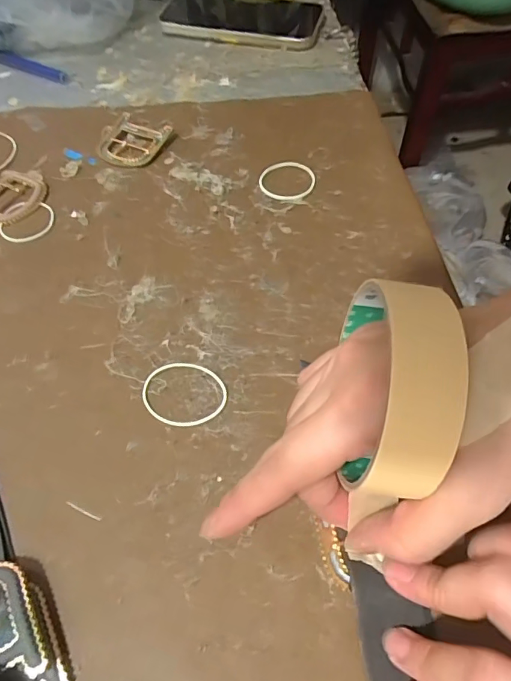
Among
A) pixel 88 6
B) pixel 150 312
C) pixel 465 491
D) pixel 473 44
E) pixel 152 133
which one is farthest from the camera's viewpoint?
pixel 473 44

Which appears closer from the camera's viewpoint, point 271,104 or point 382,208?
point 382,208

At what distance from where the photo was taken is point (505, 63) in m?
1.04

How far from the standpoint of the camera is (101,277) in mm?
293

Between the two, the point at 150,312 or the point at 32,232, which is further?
the point at 32,232

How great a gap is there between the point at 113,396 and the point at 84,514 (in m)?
0.06

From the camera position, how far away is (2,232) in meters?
0.32

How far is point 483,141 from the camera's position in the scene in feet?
4.98

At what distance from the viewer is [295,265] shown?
296 mm

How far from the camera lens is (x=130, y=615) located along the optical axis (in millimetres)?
194

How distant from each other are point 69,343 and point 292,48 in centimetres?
35.6

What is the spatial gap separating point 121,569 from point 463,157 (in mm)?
1560

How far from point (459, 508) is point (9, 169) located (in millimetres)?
373

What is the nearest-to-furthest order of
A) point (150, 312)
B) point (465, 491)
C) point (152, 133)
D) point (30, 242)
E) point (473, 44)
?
point (465, 491)
point (150, 312)
point (30, 242)
point (152, 133)
point (473, 44)

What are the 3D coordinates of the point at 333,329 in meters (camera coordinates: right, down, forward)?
(0.045, -0.006, 0.269)

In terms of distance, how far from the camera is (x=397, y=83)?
1602mm

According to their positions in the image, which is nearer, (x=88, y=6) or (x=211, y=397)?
(x=211, y=397)

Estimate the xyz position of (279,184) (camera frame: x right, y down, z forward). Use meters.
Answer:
(0.017, -0.114, 0.339)

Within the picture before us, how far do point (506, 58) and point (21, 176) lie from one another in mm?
1114

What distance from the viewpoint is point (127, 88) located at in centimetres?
41.4

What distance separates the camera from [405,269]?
0.29 meters

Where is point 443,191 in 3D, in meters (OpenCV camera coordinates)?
(0.445, -0.352, 1.098)

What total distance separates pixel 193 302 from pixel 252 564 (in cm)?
14.9
